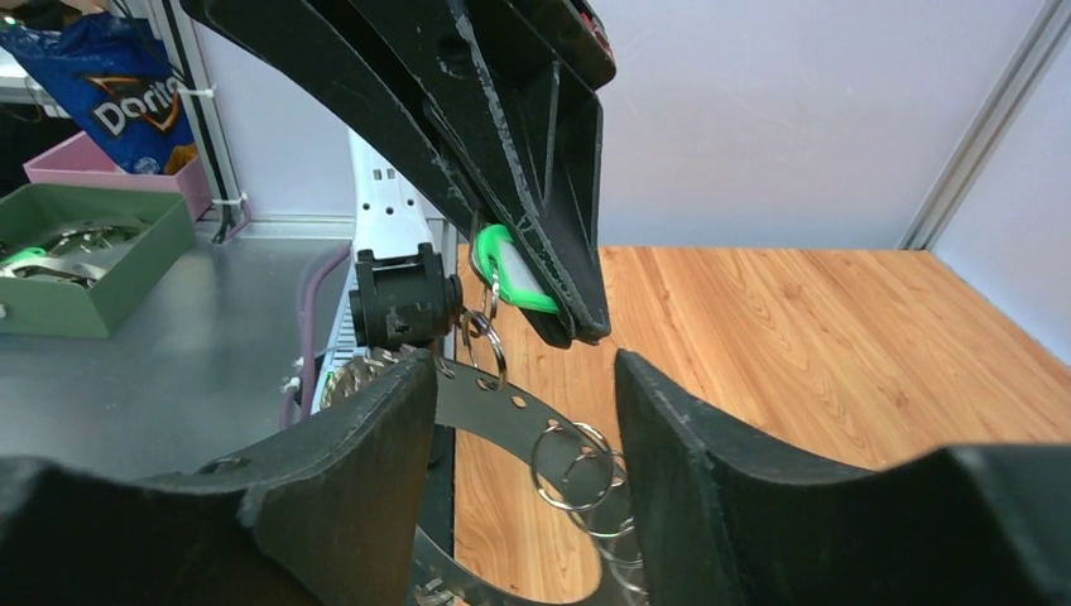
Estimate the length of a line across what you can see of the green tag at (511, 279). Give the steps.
Physical size: about 2.4 cm
Edge pixels: (480, 231), (532, 310)
Size in the image = sqrt((532 - 480)^2 + (310 - 231)^2) = 95 px
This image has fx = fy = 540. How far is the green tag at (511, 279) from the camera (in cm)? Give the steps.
Depth = focal length * physical size / size in the image = 540 * 2.4 / 95 = 13.6 cm
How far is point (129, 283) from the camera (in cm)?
56.1
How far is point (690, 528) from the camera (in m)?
0.081
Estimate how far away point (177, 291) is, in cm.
60.3
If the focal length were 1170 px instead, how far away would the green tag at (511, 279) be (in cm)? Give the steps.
Depth = focal length * physical size / size in the image = 1170 * 2.4 / 95 = 29.6 cm
